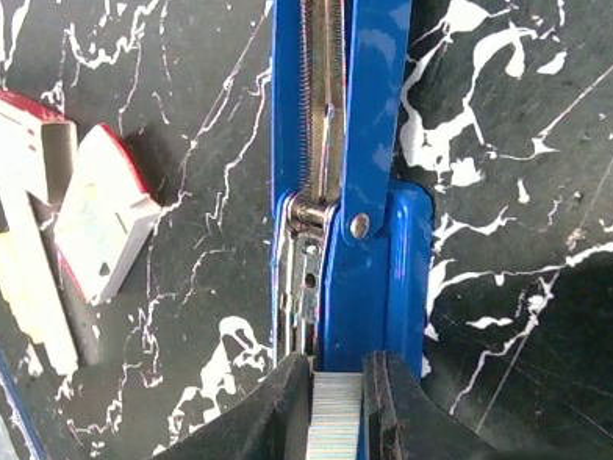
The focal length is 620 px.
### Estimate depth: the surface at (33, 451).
~43.3 cm.

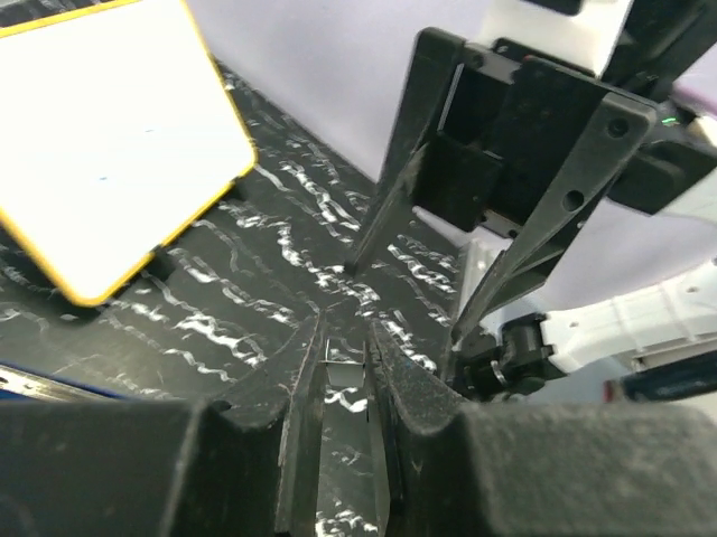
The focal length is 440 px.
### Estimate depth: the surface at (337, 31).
~64.3 cm.

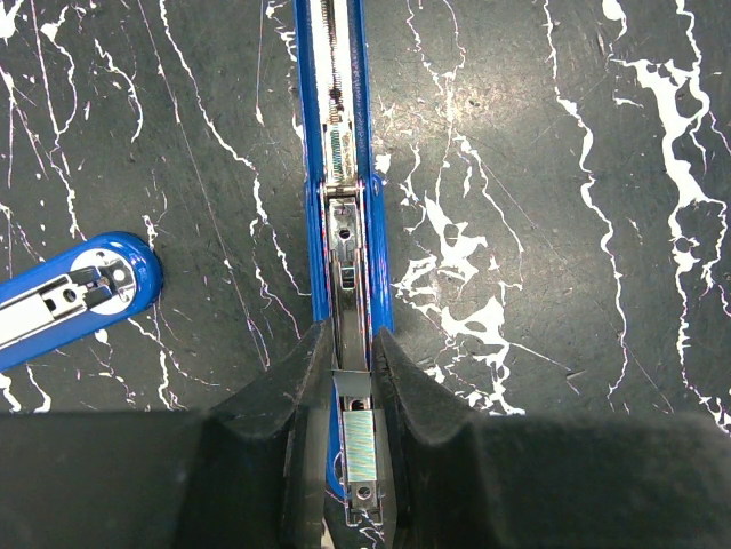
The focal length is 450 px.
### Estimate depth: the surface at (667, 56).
~17.3 cm.

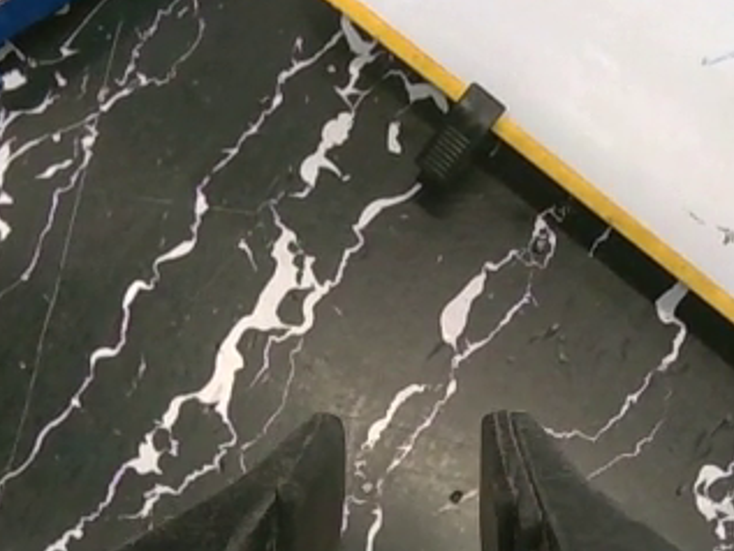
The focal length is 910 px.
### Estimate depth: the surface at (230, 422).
~29.0 cm.

